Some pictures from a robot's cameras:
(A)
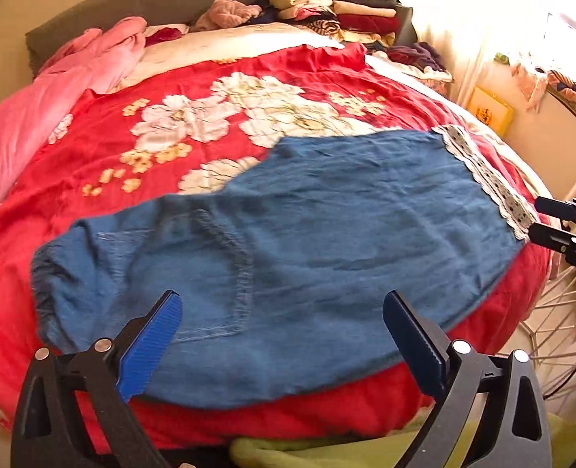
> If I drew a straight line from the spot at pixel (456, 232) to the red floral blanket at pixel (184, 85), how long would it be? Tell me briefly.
About 46.6 centimetres apart.
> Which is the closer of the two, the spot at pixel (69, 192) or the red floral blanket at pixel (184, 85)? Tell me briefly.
Looks like the spot at pixel (69, 192).
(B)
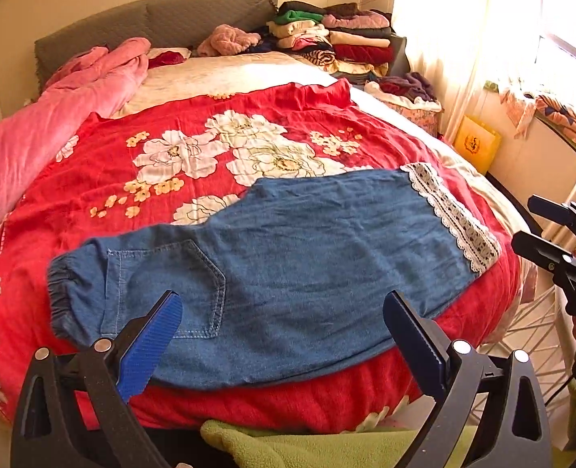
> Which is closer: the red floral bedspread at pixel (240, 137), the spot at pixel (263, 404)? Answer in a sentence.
The spot at pixel (263, 404) is closer.
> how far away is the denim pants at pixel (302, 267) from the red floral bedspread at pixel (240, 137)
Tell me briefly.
Looks like 28.7 centimetres.
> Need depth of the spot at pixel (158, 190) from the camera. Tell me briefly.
Looks like 31.1 centimetres.
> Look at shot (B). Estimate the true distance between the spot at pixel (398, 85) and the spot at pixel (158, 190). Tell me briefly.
Best guess: 163.2 centimetres.
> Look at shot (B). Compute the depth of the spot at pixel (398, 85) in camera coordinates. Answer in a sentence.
The depth is 131.7 centimetres.
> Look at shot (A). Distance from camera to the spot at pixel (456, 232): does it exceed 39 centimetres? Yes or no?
No.
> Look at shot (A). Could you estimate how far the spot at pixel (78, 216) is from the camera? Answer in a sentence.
I'd say 21.1 centimetres.
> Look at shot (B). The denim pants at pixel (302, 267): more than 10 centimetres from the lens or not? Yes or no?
Yes.
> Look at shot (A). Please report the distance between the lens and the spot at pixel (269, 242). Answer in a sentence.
The camera is 18.3 centimetres from the spot at pixel (269, 242).
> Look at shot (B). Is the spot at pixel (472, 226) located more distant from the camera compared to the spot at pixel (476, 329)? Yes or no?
Yes.
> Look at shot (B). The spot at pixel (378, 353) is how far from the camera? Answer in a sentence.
It's 19.3 centimetres away.
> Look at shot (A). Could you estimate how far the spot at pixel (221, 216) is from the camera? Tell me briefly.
18.5 centimetres, roughly.
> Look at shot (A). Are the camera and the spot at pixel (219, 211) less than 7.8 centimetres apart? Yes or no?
No.
